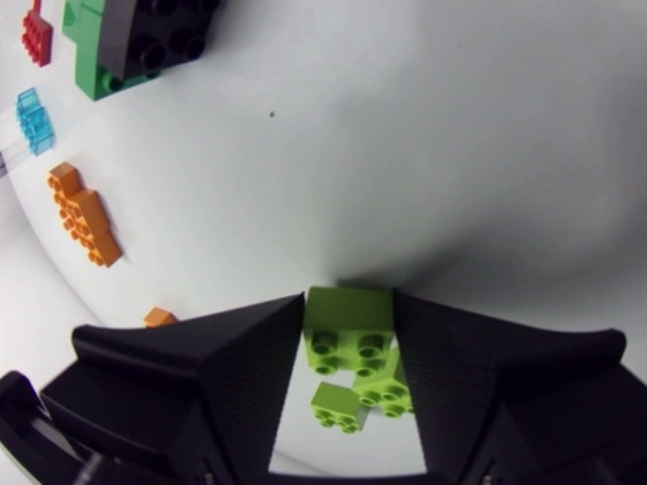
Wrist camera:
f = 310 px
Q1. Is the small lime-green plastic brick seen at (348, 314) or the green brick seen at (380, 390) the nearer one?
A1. The small lime-green plastic brick.

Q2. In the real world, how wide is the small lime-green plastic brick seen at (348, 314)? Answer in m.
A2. Roughly 0.028 metres.

